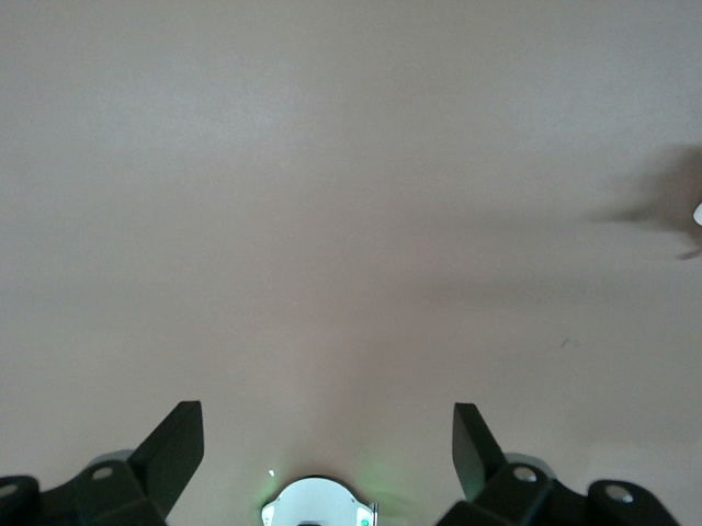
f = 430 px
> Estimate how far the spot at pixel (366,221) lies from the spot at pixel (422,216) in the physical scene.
79 millimeters
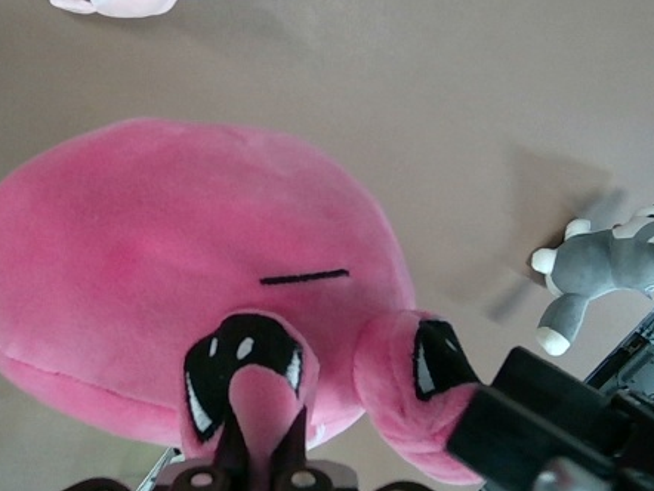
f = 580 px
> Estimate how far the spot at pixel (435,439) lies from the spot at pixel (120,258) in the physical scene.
113 millimeters
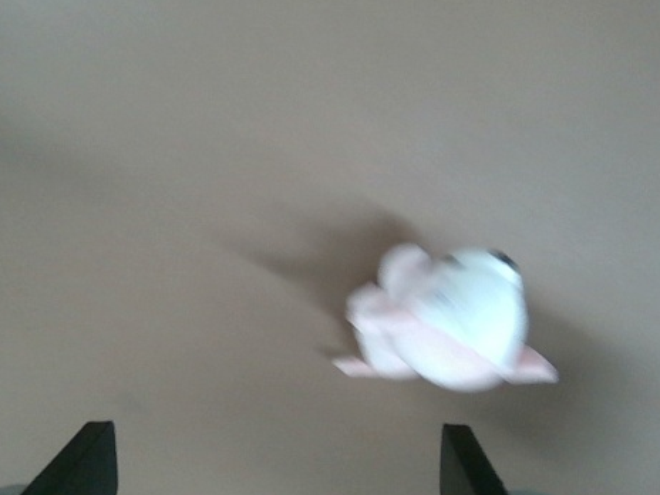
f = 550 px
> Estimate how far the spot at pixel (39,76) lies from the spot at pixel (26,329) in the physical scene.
232 millimeters
